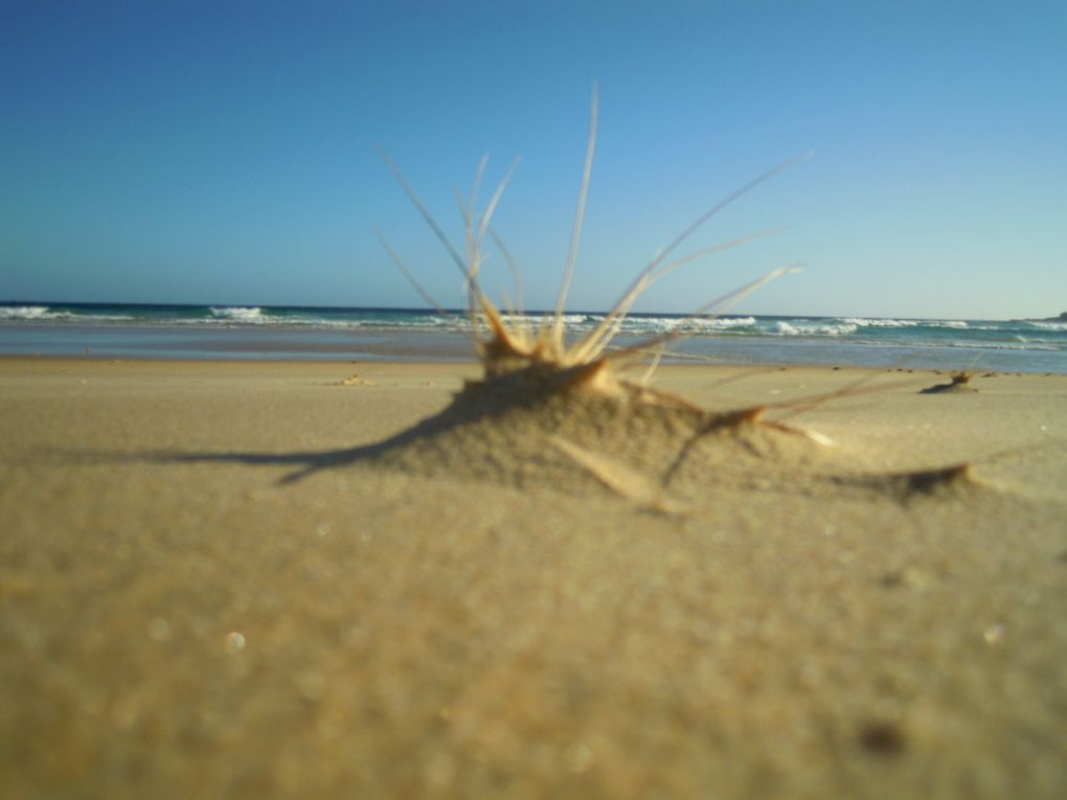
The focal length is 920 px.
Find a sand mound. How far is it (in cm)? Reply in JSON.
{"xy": [629, 446], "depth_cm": 46.2}
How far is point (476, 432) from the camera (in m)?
0.48
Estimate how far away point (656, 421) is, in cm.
47.6
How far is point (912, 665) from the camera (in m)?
0.29
